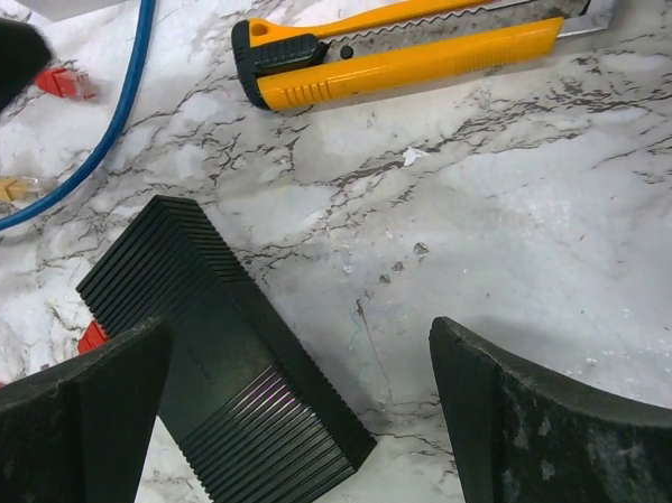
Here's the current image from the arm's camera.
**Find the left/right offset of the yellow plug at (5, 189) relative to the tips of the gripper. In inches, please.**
6.5 inches to the left

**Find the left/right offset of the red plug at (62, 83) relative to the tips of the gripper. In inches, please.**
5.0 inches to the left

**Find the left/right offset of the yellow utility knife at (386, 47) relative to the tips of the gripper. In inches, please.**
1.3 inches to the right

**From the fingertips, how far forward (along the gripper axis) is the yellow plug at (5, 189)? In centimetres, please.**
10.7 centimetres

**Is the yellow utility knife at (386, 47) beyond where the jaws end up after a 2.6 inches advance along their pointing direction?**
Yes

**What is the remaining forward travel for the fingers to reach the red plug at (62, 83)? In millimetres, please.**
144 millimetres

